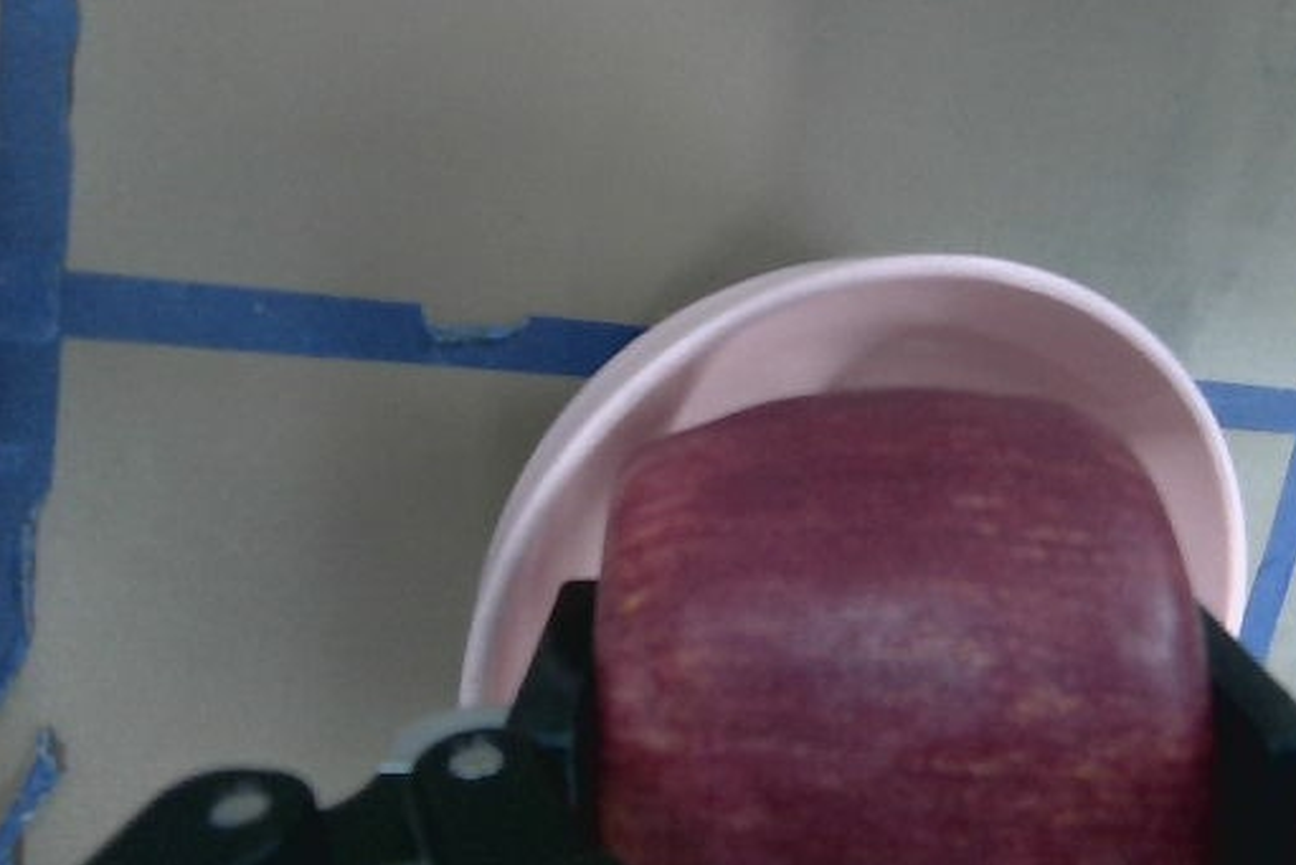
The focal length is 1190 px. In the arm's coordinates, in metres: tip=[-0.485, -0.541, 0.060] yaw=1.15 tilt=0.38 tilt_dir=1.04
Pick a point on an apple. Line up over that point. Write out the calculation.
Apple: at (904, 693)
Going straight down, the gripper lands at: (871, 641)
Gap right in the image: about -0.011 m (measured in the arm's xy plane; from this camera angle, the point appears right of the landing spot)
Gap up in the image: about 0.013 m (measured in the arm's xy plane; from this camera angle, the point appears below the landing spot)
Image right, in the arm's axes = (cos(yaw), sin(yaw)) = (cos(1.15), sin(1.15)) = (0.408, 0.913)
Image up, in the arm's axes = (-sin(yaw), cos(yaw)) = (-0.913, 0.408)
Move = gap right * image right + gap up * image up = -0.011 * (0.408, 0.913) + 0.013 * (-0.913, 0.408) = (-0.016, -0.005) m
Goal = tip + move = (-0.485, -0.541) + (-0.016, -0.005) = (-0.501, -0.546) m
Distance to move = sqrt((-0.016)^2 + (-0.005)^2) = 0.017 m
Already lined up (within 0.02 m)? 0.017 < 0.02, so yes
